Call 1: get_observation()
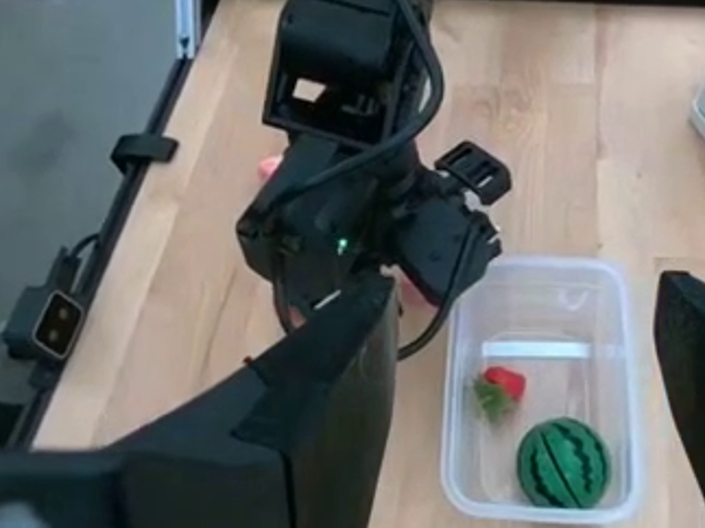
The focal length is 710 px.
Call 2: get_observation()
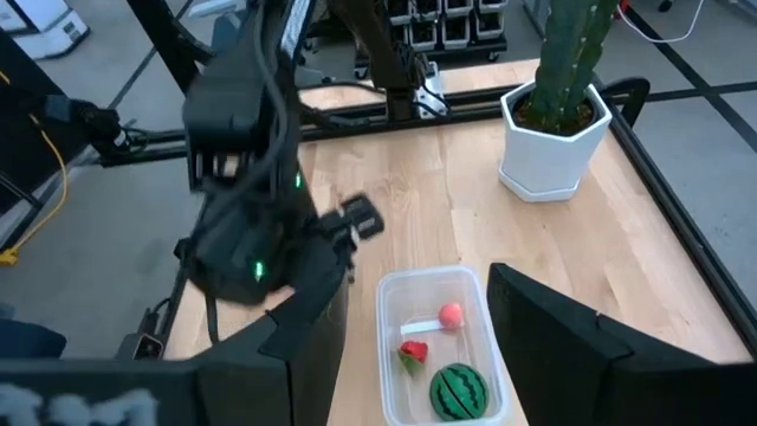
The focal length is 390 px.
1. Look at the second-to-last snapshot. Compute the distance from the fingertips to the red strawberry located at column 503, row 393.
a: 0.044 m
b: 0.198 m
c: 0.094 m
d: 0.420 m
d
